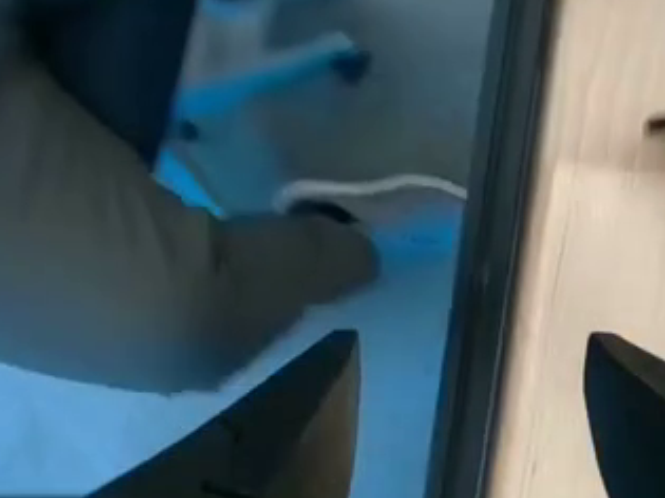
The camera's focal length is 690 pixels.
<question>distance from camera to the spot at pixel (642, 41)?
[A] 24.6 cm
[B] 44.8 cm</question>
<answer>A</answer>
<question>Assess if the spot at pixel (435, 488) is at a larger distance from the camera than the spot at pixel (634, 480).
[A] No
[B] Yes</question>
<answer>B</answer>
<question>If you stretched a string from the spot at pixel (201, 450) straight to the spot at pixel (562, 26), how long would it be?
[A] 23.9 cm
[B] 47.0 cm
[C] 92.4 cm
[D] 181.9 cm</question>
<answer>A</answer>
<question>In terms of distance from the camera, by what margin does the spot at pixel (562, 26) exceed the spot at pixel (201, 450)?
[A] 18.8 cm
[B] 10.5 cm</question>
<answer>A</answer>
